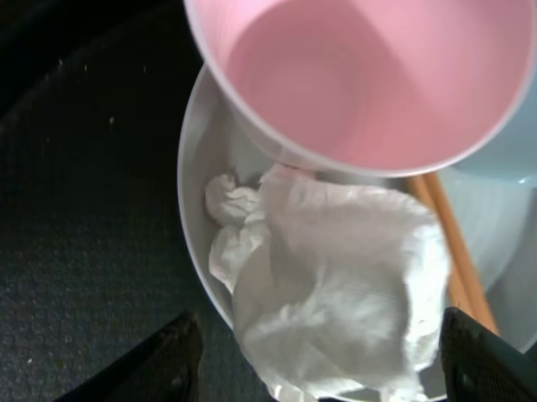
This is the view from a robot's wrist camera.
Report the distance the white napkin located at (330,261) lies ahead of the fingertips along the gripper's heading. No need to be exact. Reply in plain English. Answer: Along the tool axis, the white napkin located at (330,261) sits beyond the tool tip by 0.02 m.
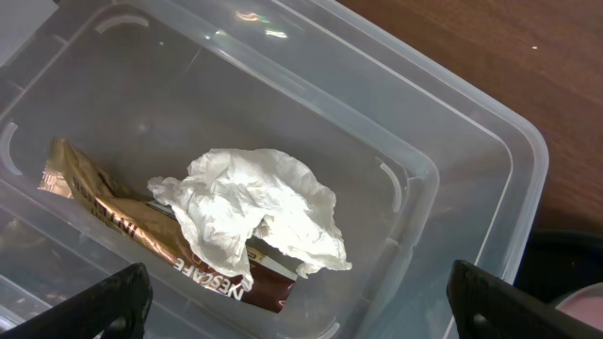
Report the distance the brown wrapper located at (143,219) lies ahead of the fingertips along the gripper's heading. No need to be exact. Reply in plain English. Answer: Along the tool axis, the brown wrapper located at (143,219) sits beyond the tool tip by 0.08 m.
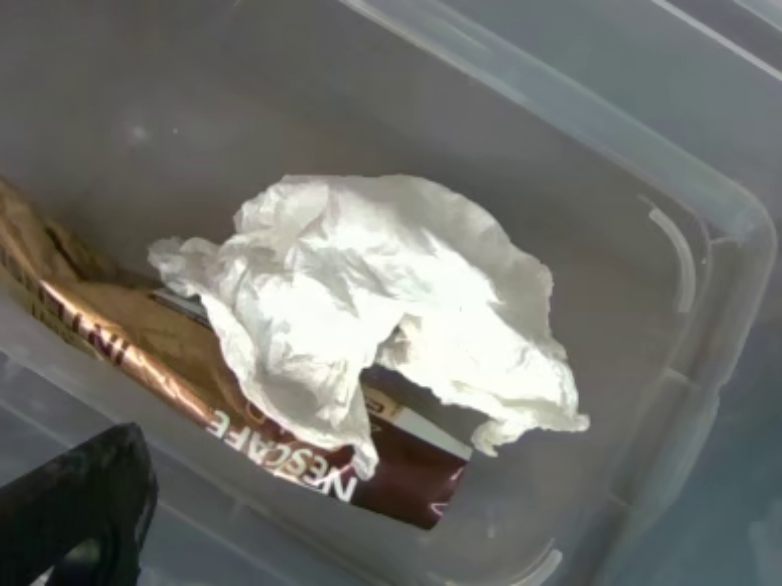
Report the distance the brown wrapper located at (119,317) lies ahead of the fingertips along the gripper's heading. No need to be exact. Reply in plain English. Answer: Along the tool axis, the brown wrapper located at (119,317) sits beyond the tool tip by 0.09 m.
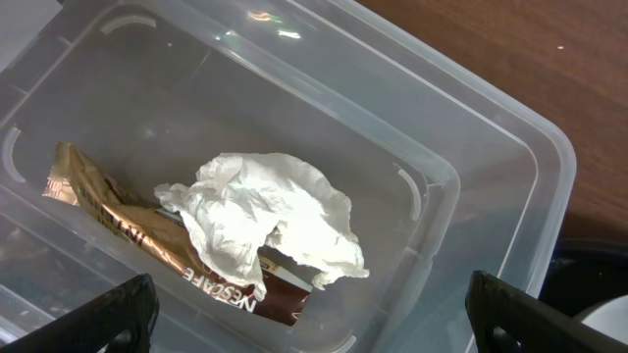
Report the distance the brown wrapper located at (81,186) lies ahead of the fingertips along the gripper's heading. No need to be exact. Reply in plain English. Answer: Along the tool axis, the brown wrapper located at (81,186) sits beyond the tool tip by 0.09 m.
